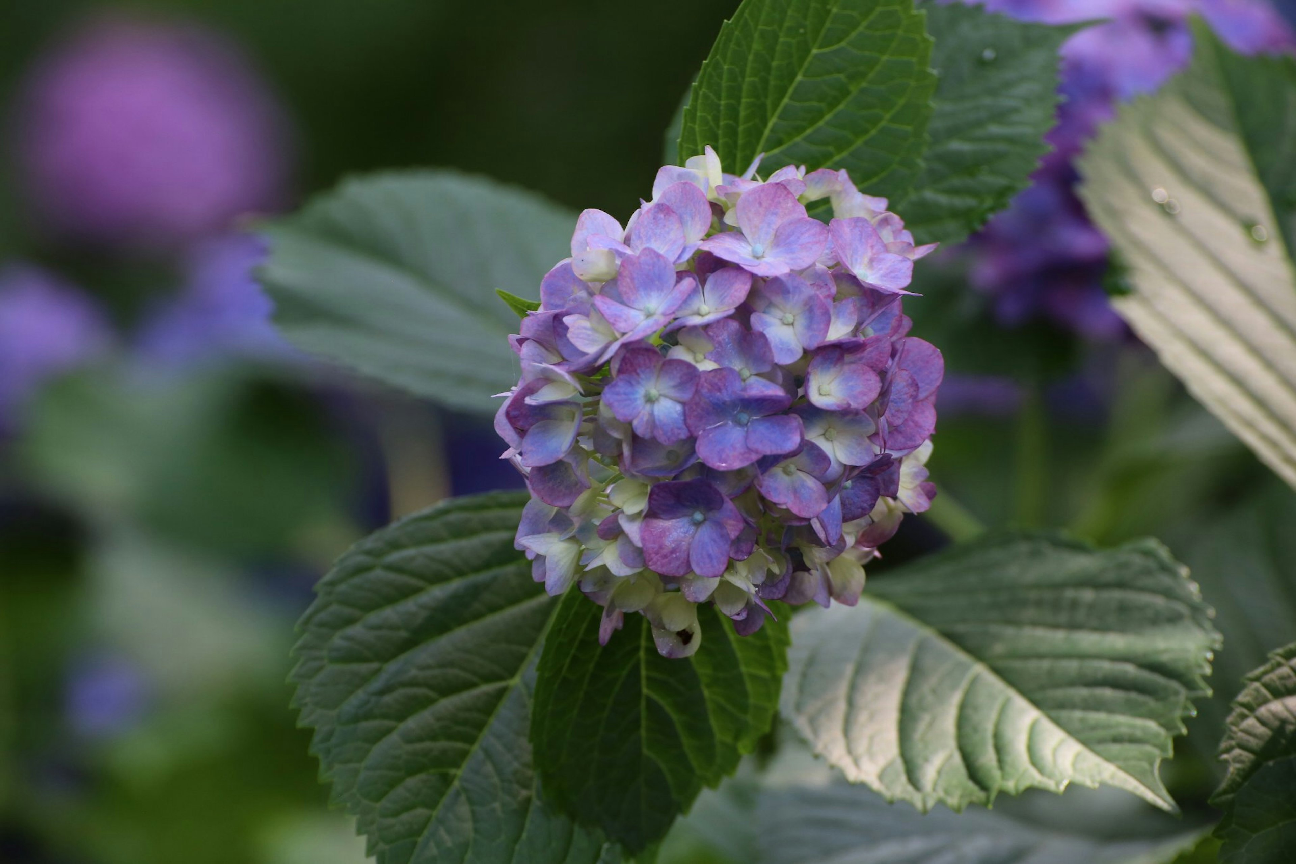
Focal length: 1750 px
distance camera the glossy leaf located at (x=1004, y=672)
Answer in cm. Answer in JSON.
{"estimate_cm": 46.5}

